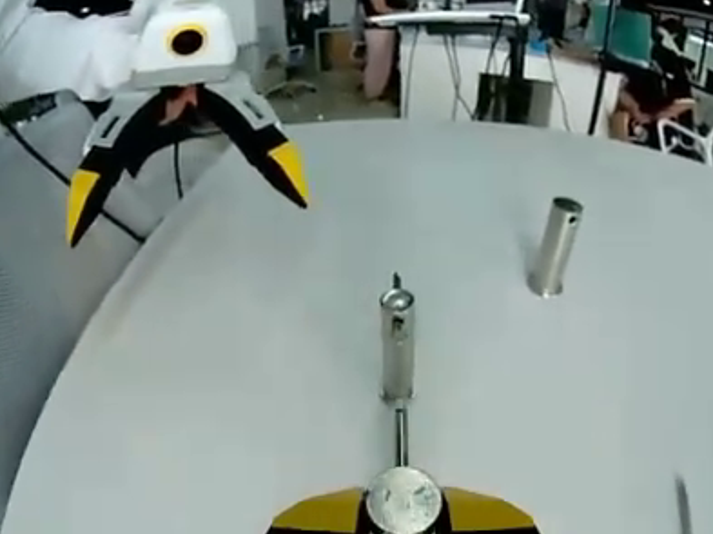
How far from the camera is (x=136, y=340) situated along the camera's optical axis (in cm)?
22.5

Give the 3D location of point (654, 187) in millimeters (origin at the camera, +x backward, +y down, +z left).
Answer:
(-377, -116, -371)

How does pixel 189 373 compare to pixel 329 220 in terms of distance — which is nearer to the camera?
pixel 189 373

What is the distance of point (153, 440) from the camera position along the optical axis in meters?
0.17

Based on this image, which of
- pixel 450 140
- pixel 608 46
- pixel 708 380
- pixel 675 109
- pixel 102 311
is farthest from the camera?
pixel 675 109

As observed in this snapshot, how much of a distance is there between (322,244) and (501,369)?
16.1 centimetres

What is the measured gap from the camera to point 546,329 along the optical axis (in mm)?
208

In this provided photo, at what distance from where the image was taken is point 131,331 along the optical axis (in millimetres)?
232

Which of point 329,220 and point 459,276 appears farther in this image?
point 329,220

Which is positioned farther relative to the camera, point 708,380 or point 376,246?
point 376,246

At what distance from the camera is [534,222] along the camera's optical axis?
0.30 metres

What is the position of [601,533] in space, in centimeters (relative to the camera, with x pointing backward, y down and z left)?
(-11.0, 11.0, -10.5)

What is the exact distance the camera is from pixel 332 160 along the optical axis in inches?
16.85

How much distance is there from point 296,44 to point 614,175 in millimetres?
4957

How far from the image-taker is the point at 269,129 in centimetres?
26.1

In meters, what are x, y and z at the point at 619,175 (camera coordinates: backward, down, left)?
(-0.399, -0.129, -0.327)

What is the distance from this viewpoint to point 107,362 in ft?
0.69

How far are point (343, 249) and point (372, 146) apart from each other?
0.22 metres

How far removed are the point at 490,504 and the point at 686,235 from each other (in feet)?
1.26

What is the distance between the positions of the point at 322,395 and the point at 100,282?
0.798 ft

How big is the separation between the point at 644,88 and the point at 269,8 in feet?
12.76

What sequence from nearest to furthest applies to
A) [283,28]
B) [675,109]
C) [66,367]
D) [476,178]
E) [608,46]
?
[66,367] < [476,178] < [608,46] < [675,109] < [283,28]

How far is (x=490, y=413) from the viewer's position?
0.17 meters
